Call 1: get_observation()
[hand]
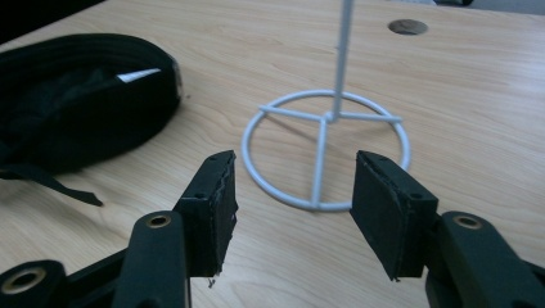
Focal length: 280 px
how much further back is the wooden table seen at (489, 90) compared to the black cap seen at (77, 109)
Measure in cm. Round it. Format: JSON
{"estimate_cm": 6}
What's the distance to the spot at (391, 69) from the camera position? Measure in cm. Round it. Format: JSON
{"estimate_cm": 30}
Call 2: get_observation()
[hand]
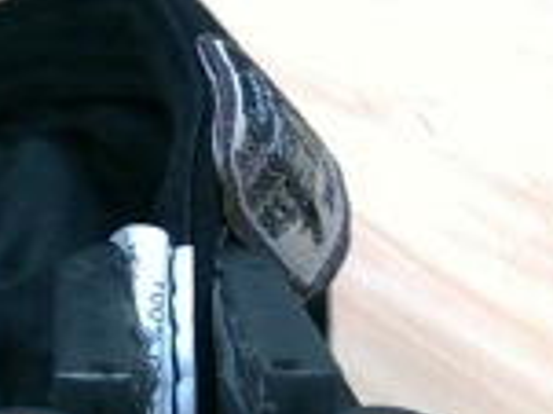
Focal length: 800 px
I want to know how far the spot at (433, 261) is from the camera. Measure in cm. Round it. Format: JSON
{"estimate_cm": 28}
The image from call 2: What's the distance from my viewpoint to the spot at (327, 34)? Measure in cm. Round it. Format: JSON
{"estimate_cm": 39}
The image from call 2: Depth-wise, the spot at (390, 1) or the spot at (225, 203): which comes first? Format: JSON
{"estimate": "spot at (225, 203)"}
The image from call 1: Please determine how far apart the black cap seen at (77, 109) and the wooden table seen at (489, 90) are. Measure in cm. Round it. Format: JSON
{"estimate_cm": 35}
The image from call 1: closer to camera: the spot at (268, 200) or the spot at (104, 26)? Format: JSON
{"estimate": "spot at (268, 200)"}
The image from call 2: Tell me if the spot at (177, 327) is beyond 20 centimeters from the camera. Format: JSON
{"estimate": false}
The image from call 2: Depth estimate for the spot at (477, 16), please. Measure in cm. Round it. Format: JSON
{"estimate_cm": 41}
